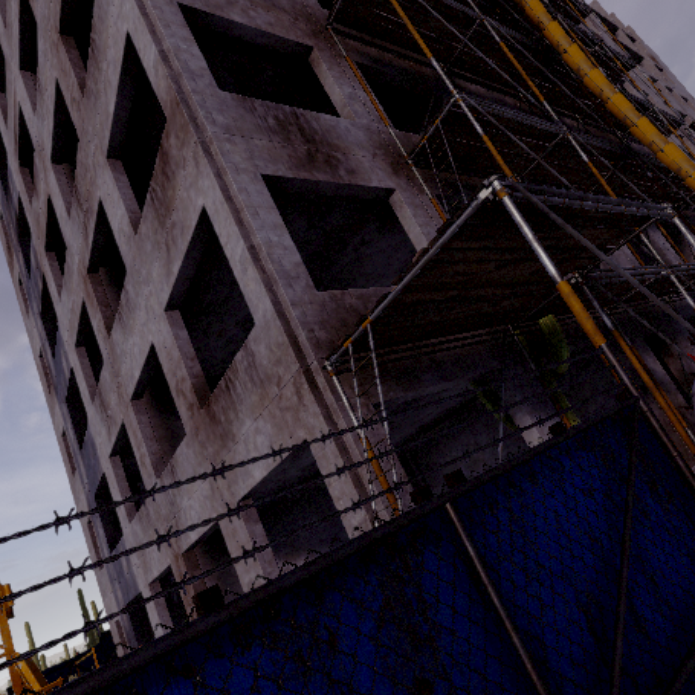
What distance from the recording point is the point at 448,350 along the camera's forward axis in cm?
733

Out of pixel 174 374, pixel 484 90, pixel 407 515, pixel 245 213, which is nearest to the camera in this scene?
pixel 407 515

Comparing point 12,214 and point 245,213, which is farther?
point 12,214

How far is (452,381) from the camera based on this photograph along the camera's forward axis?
737 centimetres

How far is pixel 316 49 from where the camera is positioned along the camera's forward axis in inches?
427

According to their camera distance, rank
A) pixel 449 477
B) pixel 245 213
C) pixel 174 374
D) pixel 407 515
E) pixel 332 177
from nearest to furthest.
pixel 407 515
pixel 449 477
pixel 245 213
pixel 332 177
pixel 174 374

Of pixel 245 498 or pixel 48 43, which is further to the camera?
pixel 48 43

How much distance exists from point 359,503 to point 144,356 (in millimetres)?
10589

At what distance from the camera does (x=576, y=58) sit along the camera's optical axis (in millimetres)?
13168

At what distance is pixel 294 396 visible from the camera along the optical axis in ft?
21.4

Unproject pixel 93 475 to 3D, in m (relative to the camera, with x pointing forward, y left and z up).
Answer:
(17.83, 8.88, -4.57)

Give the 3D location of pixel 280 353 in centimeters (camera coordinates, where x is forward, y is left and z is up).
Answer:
(664, 88, -10)

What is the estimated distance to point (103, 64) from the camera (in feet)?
34.2

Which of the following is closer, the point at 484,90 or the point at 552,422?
the point at 552,422

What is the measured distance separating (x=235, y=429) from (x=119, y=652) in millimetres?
17121

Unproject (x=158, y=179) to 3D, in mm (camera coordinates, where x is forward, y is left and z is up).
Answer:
(9083, 3319, 2953)

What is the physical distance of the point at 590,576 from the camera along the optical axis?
210 centimetres

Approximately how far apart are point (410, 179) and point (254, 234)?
4290 mm

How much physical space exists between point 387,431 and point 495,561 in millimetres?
2788

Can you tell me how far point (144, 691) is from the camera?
1.20 meters

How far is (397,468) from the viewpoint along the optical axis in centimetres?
601

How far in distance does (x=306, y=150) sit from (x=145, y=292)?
452 cm

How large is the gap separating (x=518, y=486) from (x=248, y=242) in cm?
572
